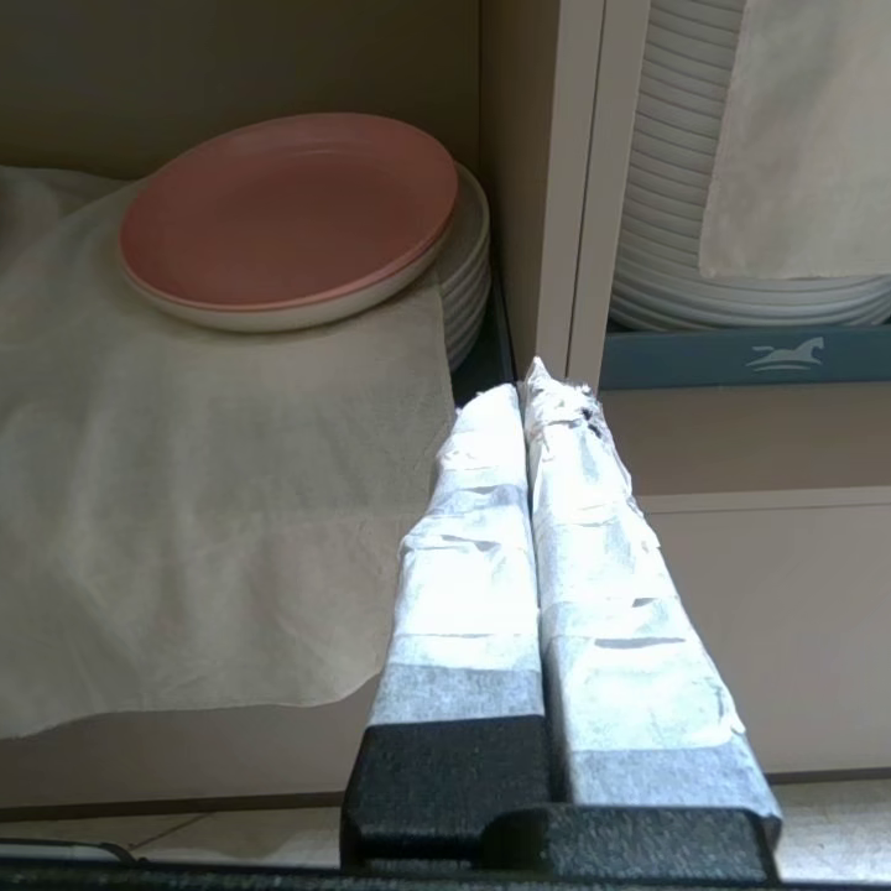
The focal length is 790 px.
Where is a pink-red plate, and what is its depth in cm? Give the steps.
Position in the image: (291, 214)
Endpoints: (124, 221), (449, 217)
Span in the image = √((449 − 124)² + (221 − 217)²) = 325 px
True span ≈ 18.2 cm
Depth = focal length × true span / span in the image = 790 × 18.2 / 325 = 44.2 cm
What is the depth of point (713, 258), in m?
0.412
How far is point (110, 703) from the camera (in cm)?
46.4
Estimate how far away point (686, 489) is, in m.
0.407
